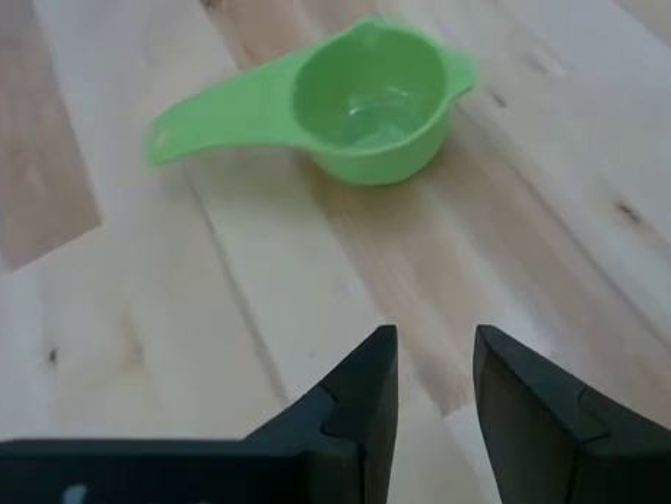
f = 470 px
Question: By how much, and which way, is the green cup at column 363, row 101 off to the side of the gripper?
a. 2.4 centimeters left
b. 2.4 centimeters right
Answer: a. 2.4 centimeters left

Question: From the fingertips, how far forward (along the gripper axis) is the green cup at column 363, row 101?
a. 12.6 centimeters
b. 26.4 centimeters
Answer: a. 12.6 centimeters

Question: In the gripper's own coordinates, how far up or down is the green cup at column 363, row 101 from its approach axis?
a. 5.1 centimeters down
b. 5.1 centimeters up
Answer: b. 5.1 centimeters up

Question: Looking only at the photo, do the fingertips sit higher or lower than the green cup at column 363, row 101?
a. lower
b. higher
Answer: a. lower

